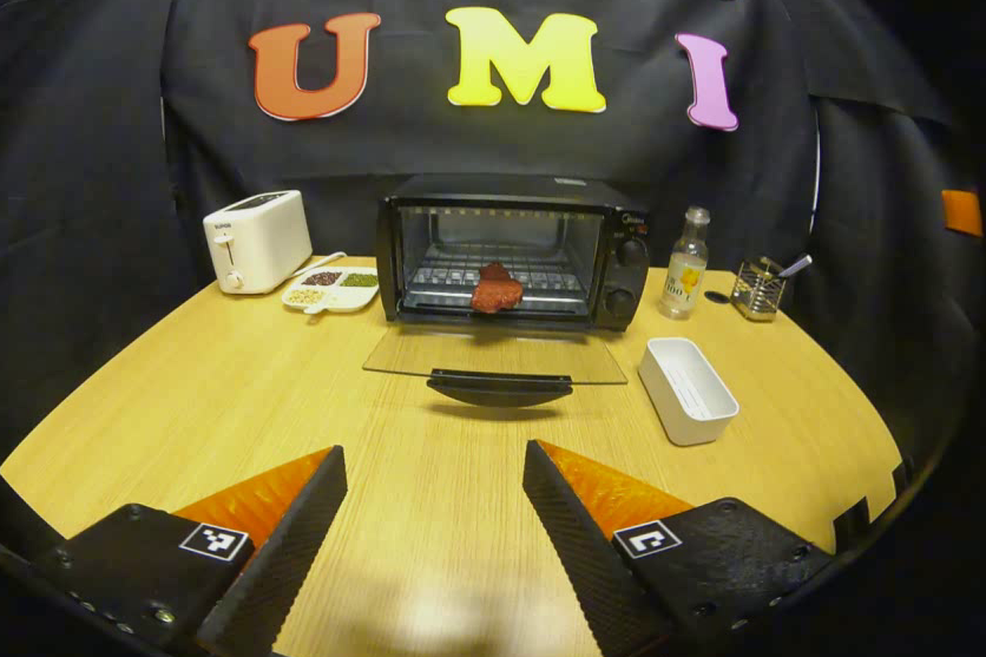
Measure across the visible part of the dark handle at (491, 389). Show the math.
Actual span ≈ 12.8 cm
Endpoints: (427, 386), (571, 393)
Span in pixels = √((571 − 427)² + (393 − 386)²) = 144 px
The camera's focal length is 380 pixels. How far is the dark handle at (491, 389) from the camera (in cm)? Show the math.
Depth = focal length × actual span ÷ span in pixels = 380 × 12.8 ÷ 144 = 33.8 cm
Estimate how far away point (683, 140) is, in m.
0.608
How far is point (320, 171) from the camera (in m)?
0.700
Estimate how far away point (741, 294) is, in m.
0.486
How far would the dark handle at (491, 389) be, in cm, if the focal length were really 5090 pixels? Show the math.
Depth = focal length × actual span ÷ span in pixels = 5090 × 12.8 ÷ 144 = 452.4 cm
